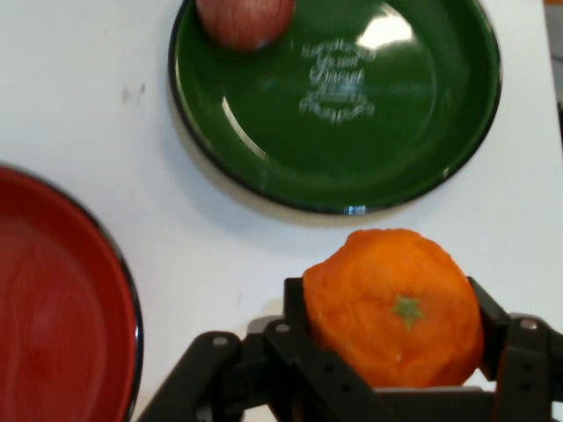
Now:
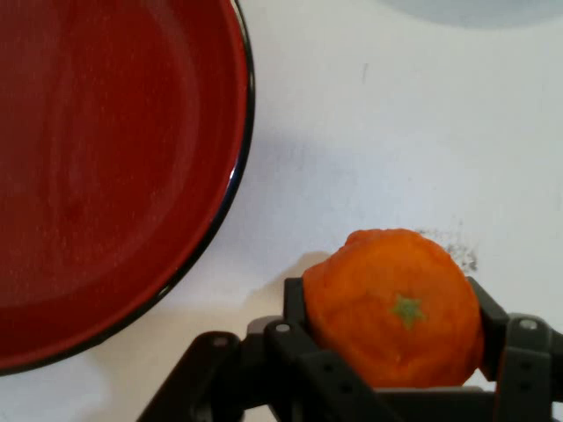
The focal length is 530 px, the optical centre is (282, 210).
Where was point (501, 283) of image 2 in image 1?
out of view
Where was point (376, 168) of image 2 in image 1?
hidden
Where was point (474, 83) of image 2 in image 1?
hidden
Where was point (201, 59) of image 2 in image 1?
[105, 309]
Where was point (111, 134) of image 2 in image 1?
[34, 375]
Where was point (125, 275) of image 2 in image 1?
out of view
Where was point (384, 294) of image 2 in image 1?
moved
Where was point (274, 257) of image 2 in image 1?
out of view
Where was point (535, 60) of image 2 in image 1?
hidden
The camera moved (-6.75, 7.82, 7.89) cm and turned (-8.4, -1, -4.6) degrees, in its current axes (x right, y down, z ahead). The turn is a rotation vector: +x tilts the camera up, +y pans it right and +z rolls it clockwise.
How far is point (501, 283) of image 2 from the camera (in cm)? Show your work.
In image 1: out of view, so can't triangulate
Depth ≈ 26.6 cm
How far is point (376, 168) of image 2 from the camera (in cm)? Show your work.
In image 1: hidden, so can't triangulate
Depth ≈ 27.1 cm
